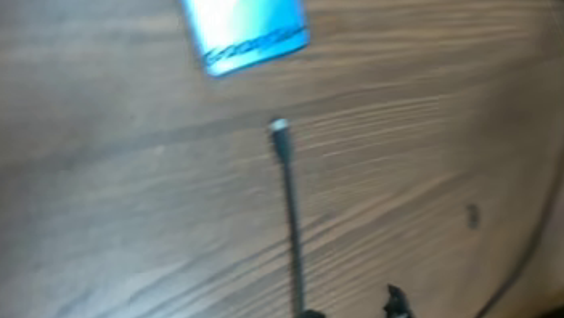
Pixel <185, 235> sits 36.8 centimeters from the camera.
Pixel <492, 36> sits 44.3 centimeters from the camera.
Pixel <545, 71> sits 47.9 centimeters from the camera.
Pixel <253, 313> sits 40.4 centimeters from the camera.
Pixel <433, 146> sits 44.2 centimeters from the camera.
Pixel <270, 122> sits 37.5 centimeters from the camera.
